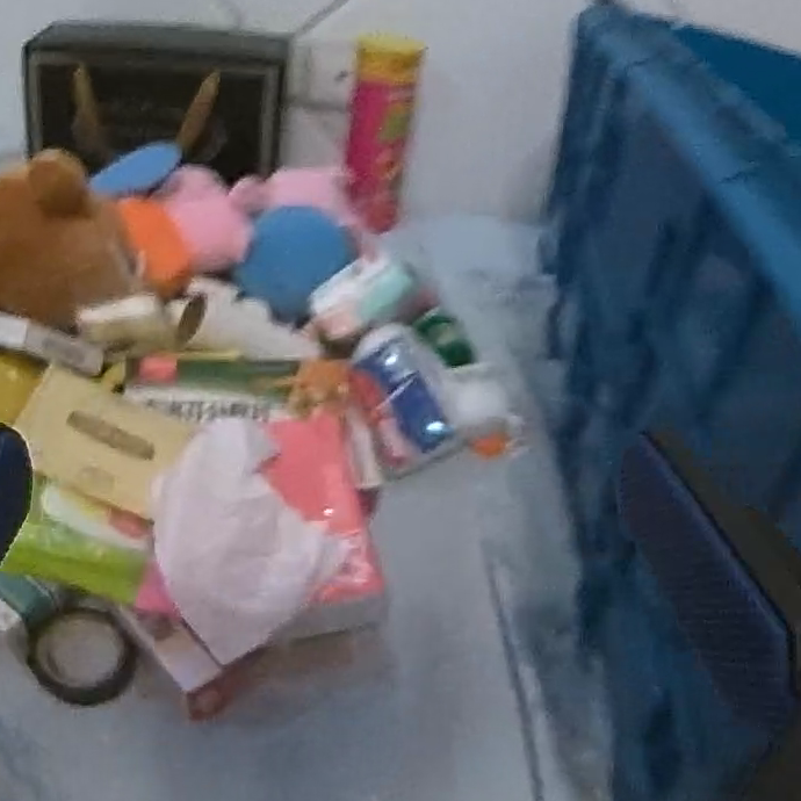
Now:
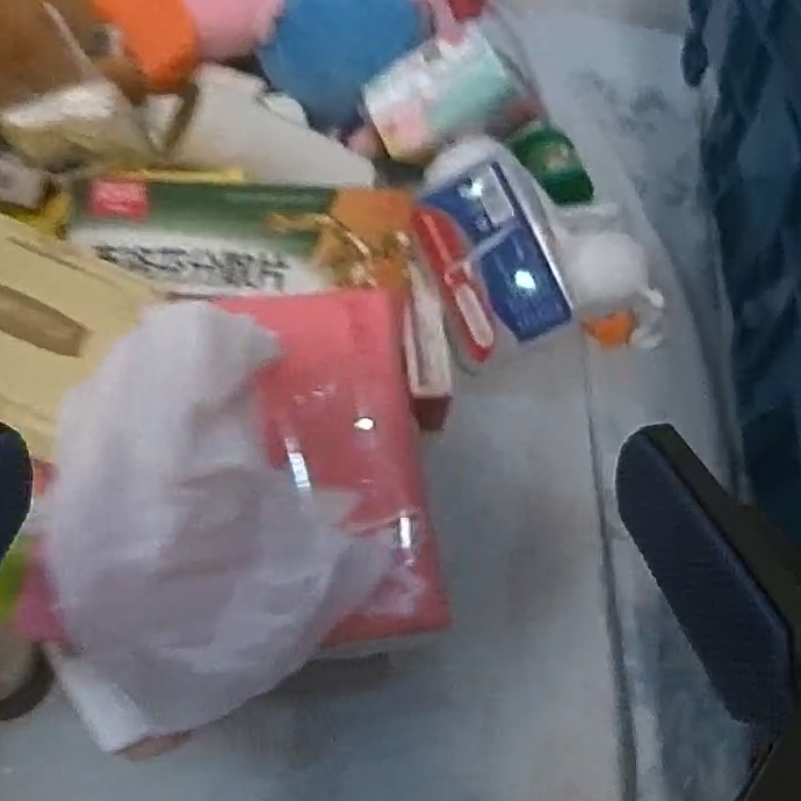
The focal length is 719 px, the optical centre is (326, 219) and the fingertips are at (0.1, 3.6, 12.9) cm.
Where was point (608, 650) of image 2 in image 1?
[498, 633]
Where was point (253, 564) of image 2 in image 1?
[276, 551]
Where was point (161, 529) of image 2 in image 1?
[226, 531]
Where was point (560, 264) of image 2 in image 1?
[448, 404]
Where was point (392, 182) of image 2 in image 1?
[333, 356]
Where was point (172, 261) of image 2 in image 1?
[196, 409]
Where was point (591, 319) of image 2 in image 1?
[472, 439]
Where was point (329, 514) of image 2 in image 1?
[316, 528]
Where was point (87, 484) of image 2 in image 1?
[179, 514]
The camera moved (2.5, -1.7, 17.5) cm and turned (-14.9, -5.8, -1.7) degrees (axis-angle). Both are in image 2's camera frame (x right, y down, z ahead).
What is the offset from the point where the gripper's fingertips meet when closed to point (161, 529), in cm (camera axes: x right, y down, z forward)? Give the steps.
In image 1: (226, 531)
Lens distortion: too large to triangulate
Depth by eye ≈ 16.4 cm
Right of the camera ≈ -4.1 cm
Down from the camera ≈ 7.7 cm
From the fingertips = (right, down, depth) - fingertips = (-4.1, 7.7, 16.4) - (0.1, 3.6, 12.9) = (-4.2, 4.1, 3.5) cm
Between the fingers? no
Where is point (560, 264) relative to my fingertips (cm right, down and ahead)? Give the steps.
In image 1: (448, 404)
Lens distortion: too large to triangulate
Depth by eye ≈ 29.7 cm
Right of the camera ≈ 10.0 cm
Down from the camera ≈ 1.9 cm
From the fingertips = (right, down, depth) - fingertips = (10.0, 1.9, 29.7) - (0.1, 3.6, 12.9) = (9.9, -1.7, 16.8) cm
Between the fingers? no
